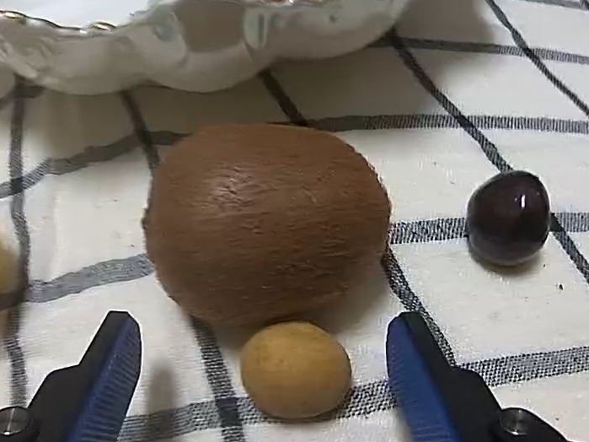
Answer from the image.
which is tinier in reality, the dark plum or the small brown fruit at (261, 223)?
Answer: the dark plum
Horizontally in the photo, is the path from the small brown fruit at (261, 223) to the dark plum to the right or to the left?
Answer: right
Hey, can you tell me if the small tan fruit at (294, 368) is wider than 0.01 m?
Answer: yes
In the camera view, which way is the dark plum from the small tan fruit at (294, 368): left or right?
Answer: right
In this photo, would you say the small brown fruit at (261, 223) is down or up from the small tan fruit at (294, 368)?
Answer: up
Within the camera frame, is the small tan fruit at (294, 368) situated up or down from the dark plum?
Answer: down
